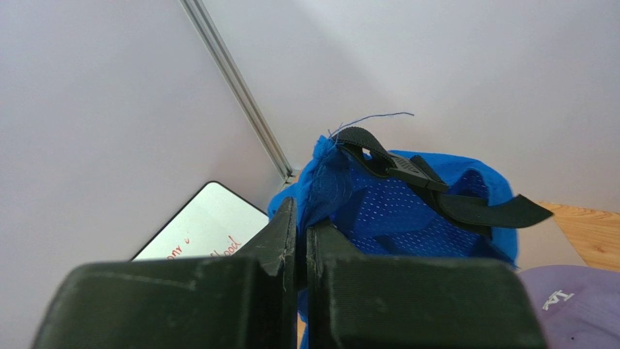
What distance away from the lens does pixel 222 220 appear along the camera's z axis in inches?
29.62

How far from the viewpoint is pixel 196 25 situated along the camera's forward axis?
71.3 centimetres

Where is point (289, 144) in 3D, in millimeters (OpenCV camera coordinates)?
(-49, -87, 933)

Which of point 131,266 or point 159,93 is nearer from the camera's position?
point 131,266

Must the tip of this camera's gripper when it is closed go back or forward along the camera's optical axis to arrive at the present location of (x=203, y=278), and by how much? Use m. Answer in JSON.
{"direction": "back", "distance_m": 0.116}

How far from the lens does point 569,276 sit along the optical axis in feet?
1.32

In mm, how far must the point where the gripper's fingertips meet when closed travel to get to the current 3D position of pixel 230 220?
641

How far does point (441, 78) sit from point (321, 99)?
0.27m

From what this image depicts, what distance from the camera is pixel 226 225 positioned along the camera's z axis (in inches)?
29.42

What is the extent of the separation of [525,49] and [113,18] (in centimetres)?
70.1

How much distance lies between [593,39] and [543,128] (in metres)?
0.16

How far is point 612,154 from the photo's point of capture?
0.51m

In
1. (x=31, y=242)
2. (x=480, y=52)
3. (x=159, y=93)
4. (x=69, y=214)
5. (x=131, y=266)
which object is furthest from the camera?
(x=159, y=93)

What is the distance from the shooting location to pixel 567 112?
0.49 meters

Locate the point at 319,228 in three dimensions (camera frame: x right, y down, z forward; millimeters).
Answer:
(5, 19, 107)

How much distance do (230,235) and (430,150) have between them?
495 mm

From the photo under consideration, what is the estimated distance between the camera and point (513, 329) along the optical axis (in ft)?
0.10

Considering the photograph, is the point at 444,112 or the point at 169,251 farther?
the point at 169,251

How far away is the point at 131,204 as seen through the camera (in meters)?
0.66

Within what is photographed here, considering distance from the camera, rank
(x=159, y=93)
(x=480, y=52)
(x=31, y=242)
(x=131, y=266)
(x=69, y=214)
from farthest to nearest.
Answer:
(x=159, y=93) → (x=69, y=214) → (x=31, y=242) → (x=480, y=52) → (x=131, y=266)

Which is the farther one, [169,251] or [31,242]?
[169,251]

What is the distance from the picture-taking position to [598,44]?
411 mm

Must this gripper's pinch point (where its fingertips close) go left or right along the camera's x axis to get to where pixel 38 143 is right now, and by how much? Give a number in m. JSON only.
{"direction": "left", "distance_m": 0.447}

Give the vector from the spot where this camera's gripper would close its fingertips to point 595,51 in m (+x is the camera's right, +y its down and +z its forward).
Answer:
(0.390, -0.181, 0.269)

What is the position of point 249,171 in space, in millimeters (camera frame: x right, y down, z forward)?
(-165, -4, 920)

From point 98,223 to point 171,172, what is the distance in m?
0.18

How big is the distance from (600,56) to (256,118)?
28.04 inches
